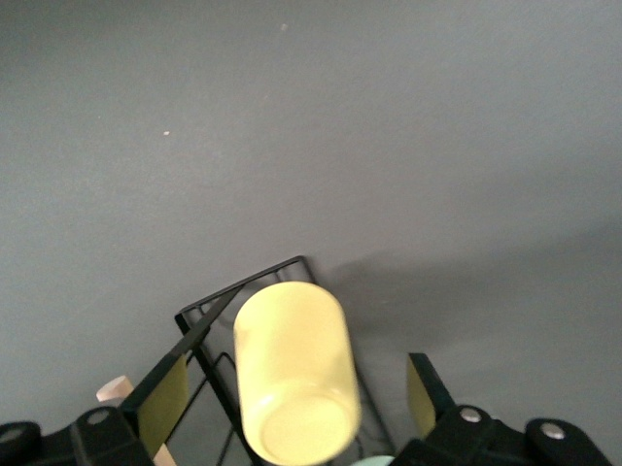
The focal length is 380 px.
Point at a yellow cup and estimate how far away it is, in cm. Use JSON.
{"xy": [296, 378], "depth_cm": 17.7}
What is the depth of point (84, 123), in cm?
32.8
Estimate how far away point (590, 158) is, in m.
0.292
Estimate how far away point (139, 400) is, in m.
0.116
